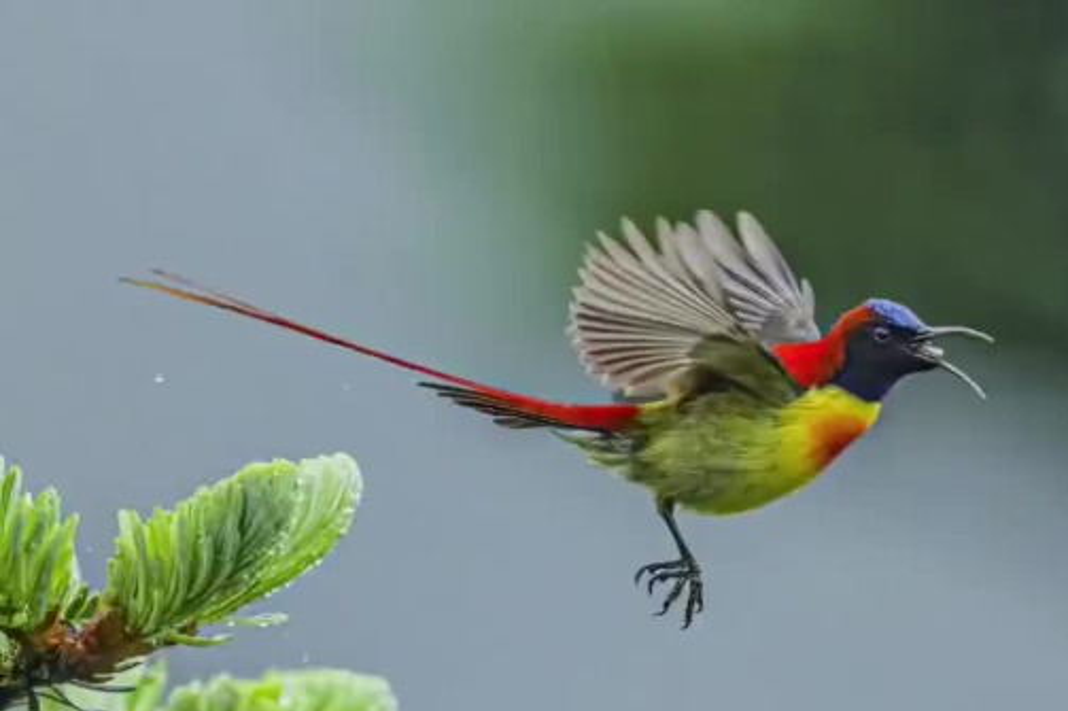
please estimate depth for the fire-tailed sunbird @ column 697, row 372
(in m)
0.713 meters.
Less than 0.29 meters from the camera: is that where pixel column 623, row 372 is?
No.
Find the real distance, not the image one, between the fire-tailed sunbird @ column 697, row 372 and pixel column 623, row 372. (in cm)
1.6 centimeters.
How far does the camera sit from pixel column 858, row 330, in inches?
28.0 inches.
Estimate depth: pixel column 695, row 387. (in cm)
71.2 centimeters.
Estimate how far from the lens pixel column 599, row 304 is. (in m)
0.706 meters.
